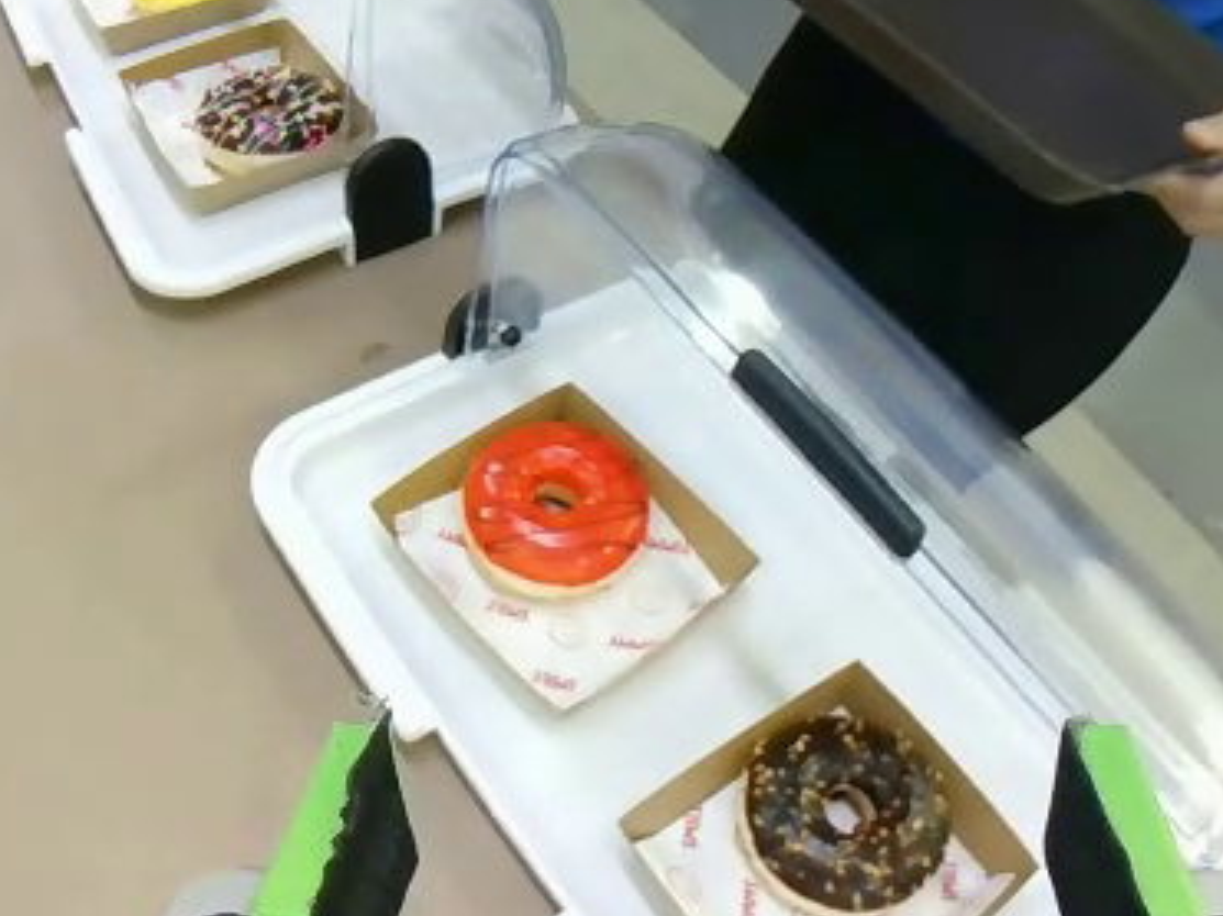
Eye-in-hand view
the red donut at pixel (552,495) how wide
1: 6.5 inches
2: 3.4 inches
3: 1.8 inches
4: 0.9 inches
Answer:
2
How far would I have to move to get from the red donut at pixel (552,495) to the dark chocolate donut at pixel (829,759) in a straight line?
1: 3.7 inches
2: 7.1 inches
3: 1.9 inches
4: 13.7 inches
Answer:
2
